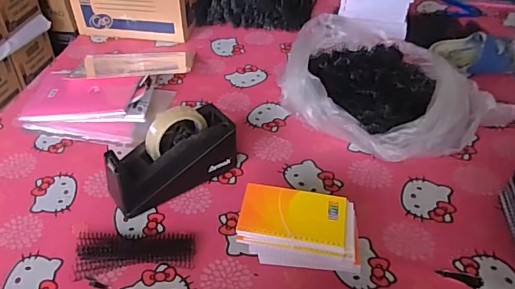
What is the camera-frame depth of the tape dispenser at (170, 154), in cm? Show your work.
Edges: (107, 186), (233, 123)
Physical size parallel to the image plane ≈ 21.5 cm
Apparent size = sqrt((233 - 107)^2 + (186 - 123)^2) = 141 px
Focal length ≈ 440 px
Distance from the camera = focal length * physical size / apparent size = 440 * 21.5 / 141 = 67.1 cm
